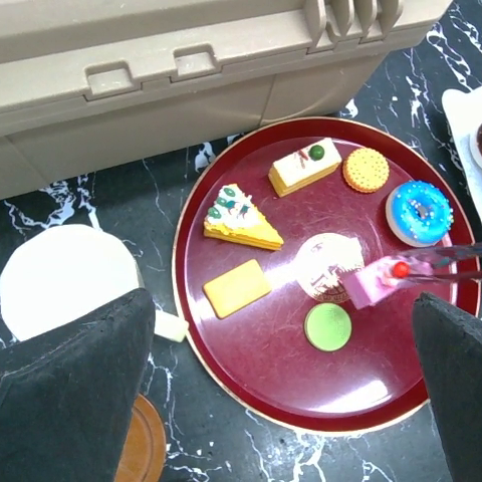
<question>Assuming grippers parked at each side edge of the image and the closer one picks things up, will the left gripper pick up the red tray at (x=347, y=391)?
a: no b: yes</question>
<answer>a</answer>
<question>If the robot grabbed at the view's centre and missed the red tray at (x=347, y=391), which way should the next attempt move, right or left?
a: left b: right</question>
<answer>b</answer>
